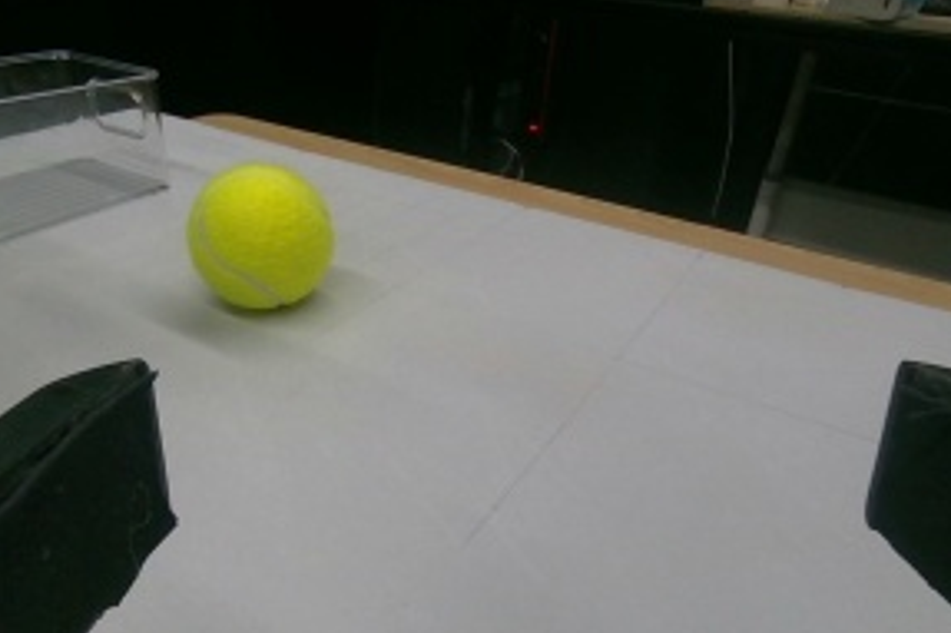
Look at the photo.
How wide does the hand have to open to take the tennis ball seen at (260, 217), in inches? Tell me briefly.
The tennis ball seen at (260, 217) is roughly 2.4 inches across.
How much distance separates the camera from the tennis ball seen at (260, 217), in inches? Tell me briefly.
The camera is separated from the tennis ball seen at (260, 217) by 12.0 inches.
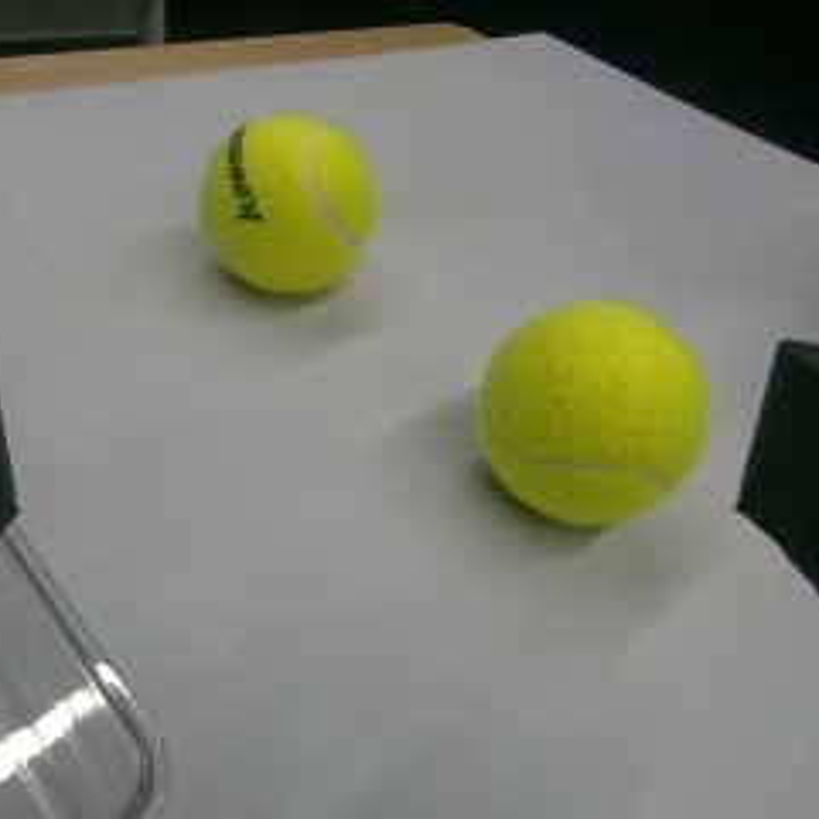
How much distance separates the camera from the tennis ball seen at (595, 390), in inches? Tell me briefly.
The camera is separated from the tennis ball seen at (595, 390) by 7.8 inches.
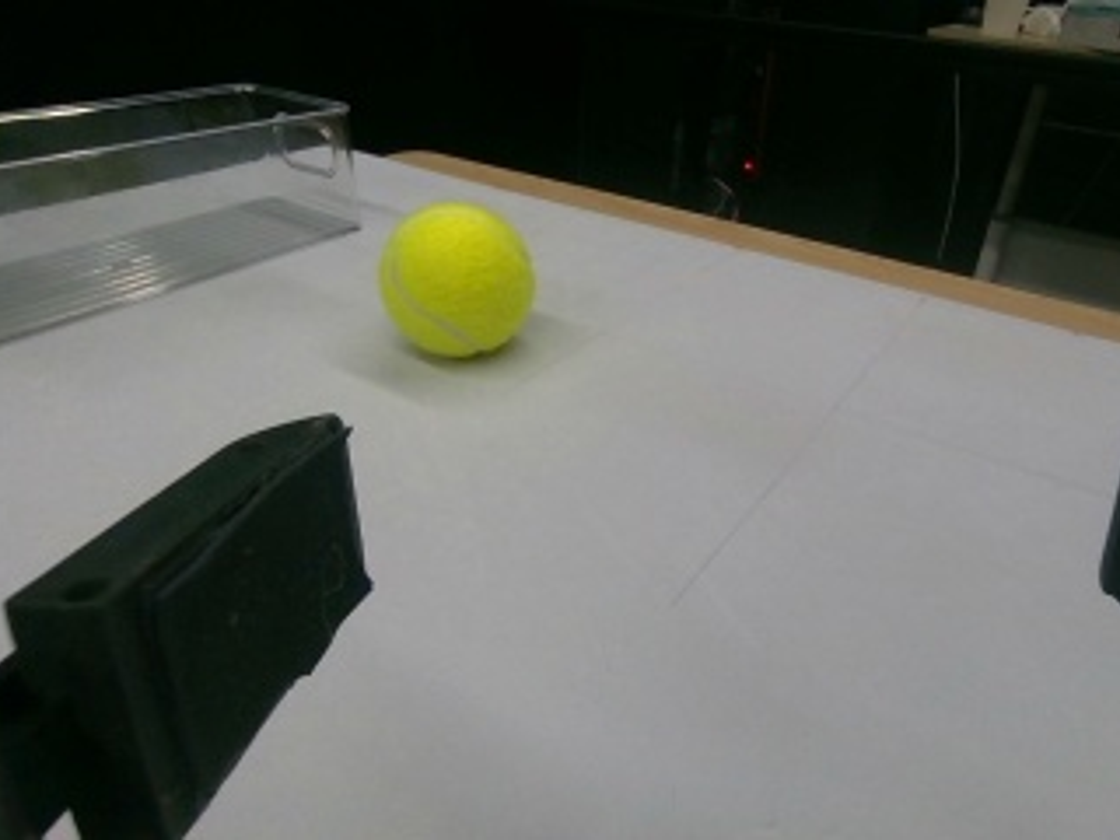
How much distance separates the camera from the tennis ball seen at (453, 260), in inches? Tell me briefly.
The camera is separated from the tennis ball seen at (453, 260) by 12.0 inches.
